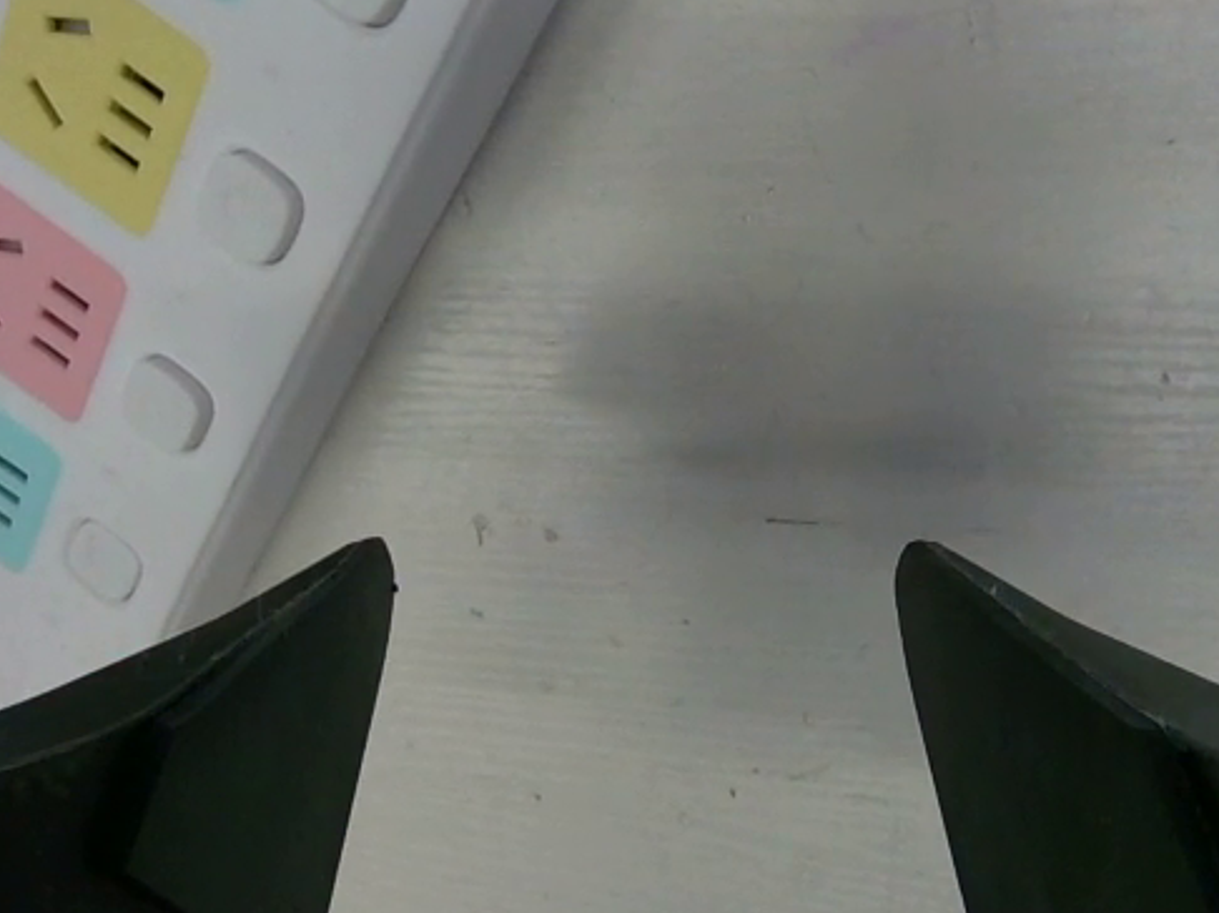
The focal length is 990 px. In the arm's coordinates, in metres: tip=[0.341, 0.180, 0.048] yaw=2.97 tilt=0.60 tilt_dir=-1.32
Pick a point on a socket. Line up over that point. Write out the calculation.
Socket: pixel (94, 86)
Spot straight below the gripper: (700, 477)
Offset right in the picture ~ -0.089 m
Offset up in the picture ~ 0.069 m
Picture right, in the arm's axes = (cos(yaw), sin(yaw)) = (cos(2.97), sin(2.97)) = (-0.985, 0.171)
Picture up, in the arm's axes = (-sin(yaw), cos(yaw)) = (-0.171, -0.985)
Move = offset right * picture right + offset up * picture up = -0.089 * (-0.985, 0.171) + 0.069 * (-0.171, -0.985) = (0.076, -0.083) m
New position = tip + move = (0.341, 0.180) + (0.076, -0.083) = (0.417, 0.097) m
Distance to move = sqrt(0.076**2 + (-0.083)**2) = 0.113 m
Lined up before moving (within 0.02 m)? 0.113 >= 0.02, so no
